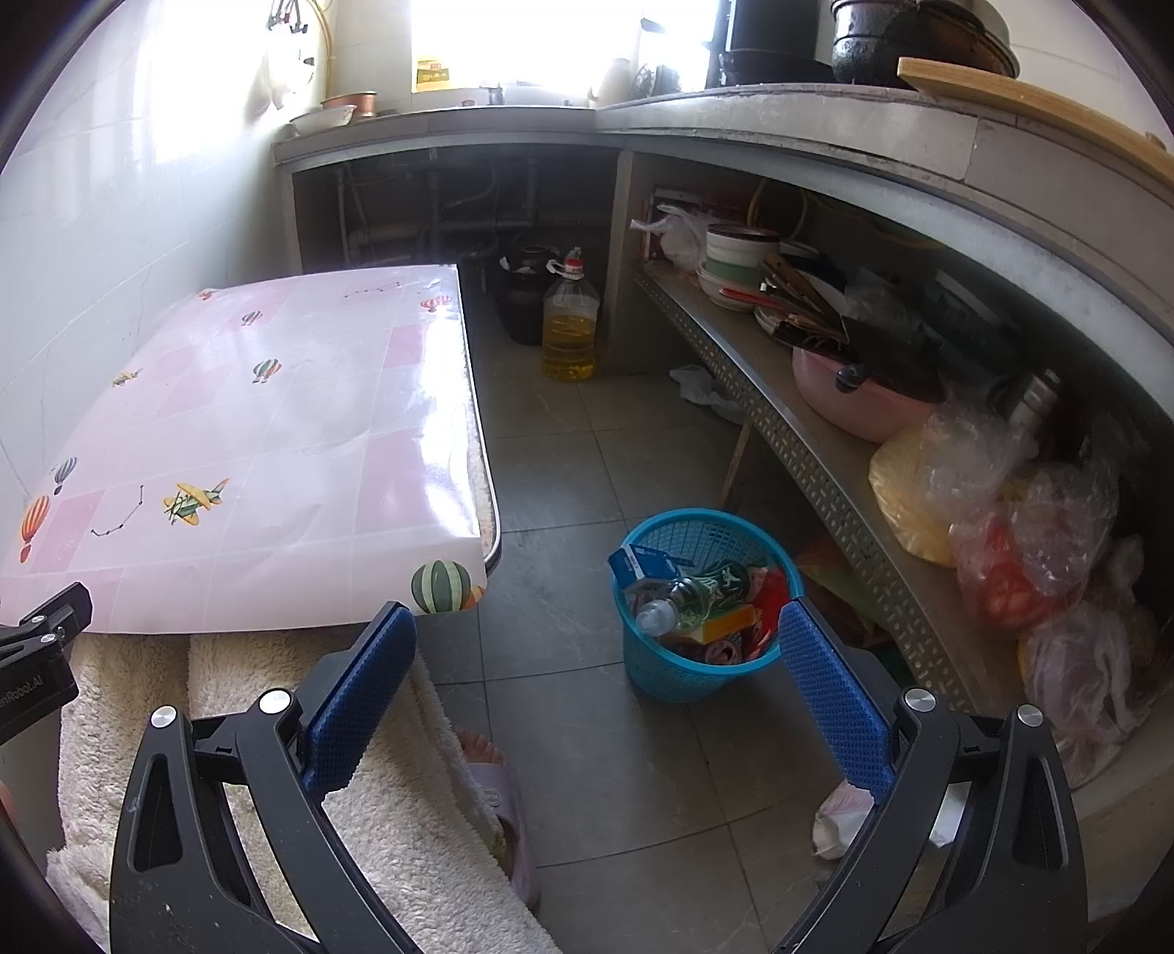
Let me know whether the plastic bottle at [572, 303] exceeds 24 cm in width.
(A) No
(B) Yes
A
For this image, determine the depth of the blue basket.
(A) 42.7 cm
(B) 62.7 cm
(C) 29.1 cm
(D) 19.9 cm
B
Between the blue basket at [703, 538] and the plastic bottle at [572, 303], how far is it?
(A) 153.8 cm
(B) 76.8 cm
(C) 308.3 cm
B
